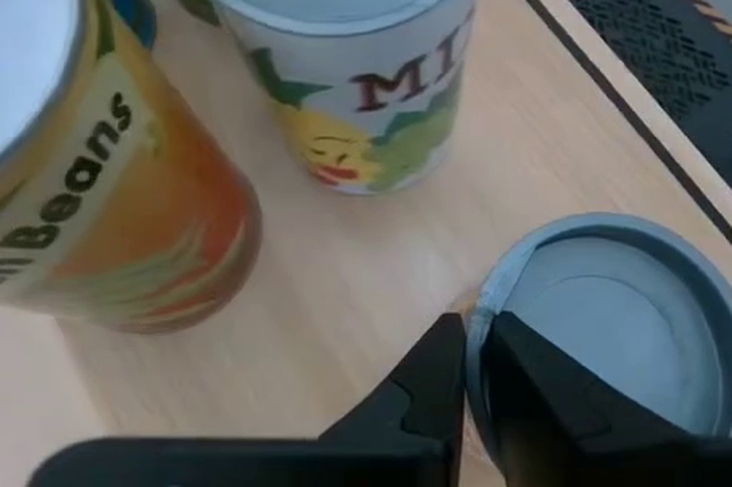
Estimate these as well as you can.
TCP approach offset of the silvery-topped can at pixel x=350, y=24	0.5 in
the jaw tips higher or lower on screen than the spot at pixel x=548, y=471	higher
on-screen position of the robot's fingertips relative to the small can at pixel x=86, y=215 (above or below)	below
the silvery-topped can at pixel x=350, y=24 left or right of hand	left
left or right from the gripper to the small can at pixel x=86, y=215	left
